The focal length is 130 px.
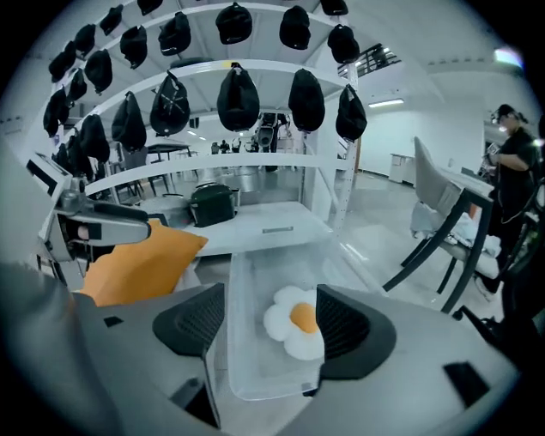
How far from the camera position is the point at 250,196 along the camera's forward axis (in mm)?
1187

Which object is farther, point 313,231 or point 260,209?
point 260,209

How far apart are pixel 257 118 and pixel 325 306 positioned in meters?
0.57

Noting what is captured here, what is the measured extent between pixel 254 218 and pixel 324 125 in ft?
2.99

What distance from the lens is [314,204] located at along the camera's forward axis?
1159 millimetres

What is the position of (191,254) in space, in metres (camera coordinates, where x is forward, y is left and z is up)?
(0.323, 0.228, -0.102)

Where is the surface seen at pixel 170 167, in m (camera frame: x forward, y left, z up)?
(0.430, 0.417, 0.209)

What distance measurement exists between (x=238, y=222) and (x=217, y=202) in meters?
0.19

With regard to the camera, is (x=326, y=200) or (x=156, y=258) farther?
(x=326, y=200)

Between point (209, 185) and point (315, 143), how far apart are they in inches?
34.19

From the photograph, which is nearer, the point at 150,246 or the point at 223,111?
the point at 150,246

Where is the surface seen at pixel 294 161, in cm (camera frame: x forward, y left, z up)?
(53.8, -9.8, 24.6)

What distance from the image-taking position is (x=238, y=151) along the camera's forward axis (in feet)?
15.51

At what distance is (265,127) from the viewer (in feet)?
7.63

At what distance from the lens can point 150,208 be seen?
0.66 m

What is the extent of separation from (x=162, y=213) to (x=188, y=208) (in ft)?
0.73

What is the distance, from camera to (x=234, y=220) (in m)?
0.92

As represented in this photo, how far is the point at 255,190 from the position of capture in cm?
121.3

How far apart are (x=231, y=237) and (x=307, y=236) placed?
1.443 ft

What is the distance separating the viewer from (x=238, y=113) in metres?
0.35

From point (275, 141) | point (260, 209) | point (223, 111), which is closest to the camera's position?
point (223, 111)

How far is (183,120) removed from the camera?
0.35 meters

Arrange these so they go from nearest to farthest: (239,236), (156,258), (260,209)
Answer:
1. (156,258)
2. (239,236)
3. (260,209)
